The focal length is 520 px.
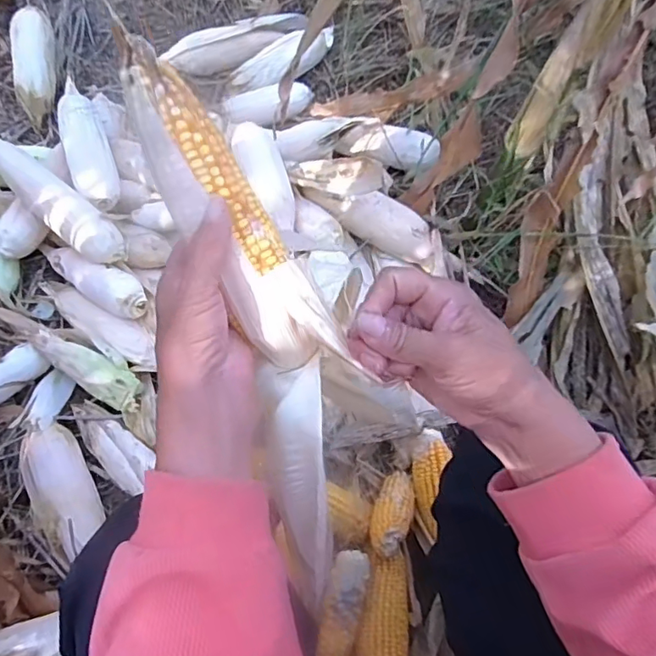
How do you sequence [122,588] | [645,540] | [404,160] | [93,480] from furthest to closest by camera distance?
[404,160], [93,480], [645,540], [122,588]

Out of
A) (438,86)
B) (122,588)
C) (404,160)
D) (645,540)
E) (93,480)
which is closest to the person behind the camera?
(122,588)

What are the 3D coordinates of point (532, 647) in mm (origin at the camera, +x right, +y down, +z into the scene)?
(160, 255, 423)

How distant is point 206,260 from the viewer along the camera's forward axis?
306 millimetres

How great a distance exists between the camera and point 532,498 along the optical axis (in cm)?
32.4

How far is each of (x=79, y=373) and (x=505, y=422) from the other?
555mm

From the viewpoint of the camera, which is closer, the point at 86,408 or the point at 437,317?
the point at 437,317

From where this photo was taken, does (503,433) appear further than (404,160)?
No

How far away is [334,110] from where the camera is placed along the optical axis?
3.027ft

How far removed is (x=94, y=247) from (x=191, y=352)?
0.484 m

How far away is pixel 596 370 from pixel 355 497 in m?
0.373

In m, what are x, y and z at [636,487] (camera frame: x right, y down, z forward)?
(0.171, 0.091, 0.311)

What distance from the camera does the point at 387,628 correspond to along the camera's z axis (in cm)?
59.1

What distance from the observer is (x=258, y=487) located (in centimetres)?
30.7

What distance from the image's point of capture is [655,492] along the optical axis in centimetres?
32.3

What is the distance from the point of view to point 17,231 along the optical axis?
2.341 feet

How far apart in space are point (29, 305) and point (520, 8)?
2.364 ft

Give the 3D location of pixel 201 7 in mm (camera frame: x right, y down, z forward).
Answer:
(-253, -624, 1037)

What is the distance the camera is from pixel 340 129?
0.831 meters

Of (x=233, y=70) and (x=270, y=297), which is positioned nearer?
(x=270, y=297)

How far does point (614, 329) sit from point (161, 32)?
0.948 metres

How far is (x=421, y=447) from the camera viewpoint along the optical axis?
681 millimetres
